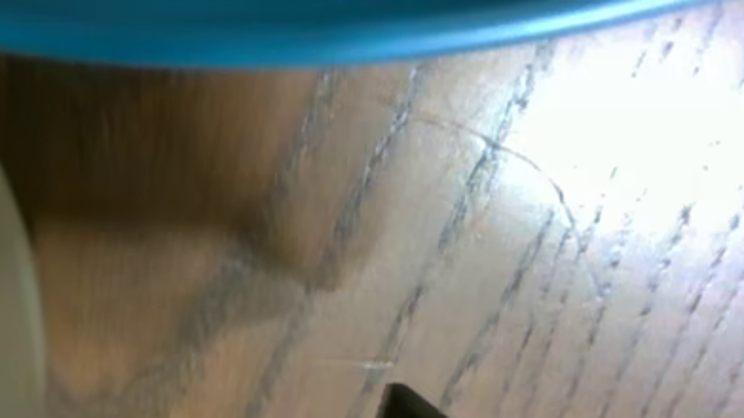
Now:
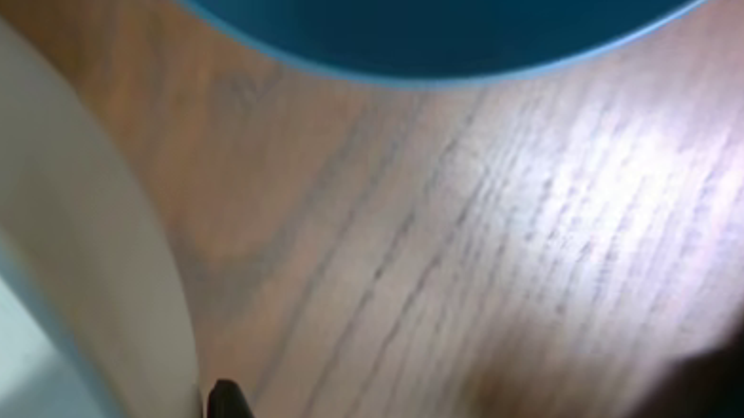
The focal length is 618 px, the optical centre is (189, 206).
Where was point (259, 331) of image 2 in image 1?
out of view
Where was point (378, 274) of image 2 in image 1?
[368, 387]
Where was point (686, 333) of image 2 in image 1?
out of view
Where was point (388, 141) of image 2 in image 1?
[363, 155]
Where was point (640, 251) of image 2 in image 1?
out of view
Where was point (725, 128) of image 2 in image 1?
out of view
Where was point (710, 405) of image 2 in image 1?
out of view
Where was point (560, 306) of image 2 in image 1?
out of view
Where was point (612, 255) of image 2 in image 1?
out of view
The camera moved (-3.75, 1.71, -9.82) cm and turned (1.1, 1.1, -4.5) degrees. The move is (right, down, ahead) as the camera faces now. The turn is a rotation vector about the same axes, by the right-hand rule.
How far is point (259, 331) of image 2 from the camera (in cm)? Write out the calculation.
Match in image 1: out of view, so can't triangulate
Estimated depth ~ 23.7 cm
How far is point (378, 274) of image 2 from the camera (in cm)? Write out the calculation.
Match in image 1: (368, 387)
Lens distortion: small
With the camera's turn undone = (368, 387) rotated by (-1.1, -1.1, 4.5) degrees = (341, 412)
Parallax in y = 412 - 274 = 138 px
Pixels from centre = 412 - 206 = 206 px
Depth = (focal length * move down - pixels from centre * move ahead) / parallax = (618 * 1.71 - 206 * (-9.82)) / 138 = (1056.78 - (-2022.92)) / 138 = 3079.7 / 138 = 22.3 cm
